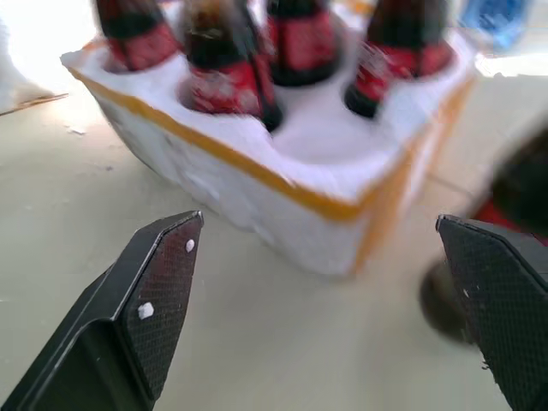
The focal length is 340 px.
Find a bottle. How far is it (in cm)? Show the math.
Location: (138, 33)
Opposite edges: (105, 38), (168, 26)
Span in pixels = √((168 - 105)² + (38 - 26)²) = 64 px
Actual span ≈ 4.3 cm
Distance = focal length · actual span / span in pixels = 340 · 4.3 / 64 = 22.8 cm
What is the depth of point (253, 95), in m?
0.194
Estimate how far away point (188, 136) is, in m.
0.189
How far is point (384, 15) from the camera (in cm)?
17.9
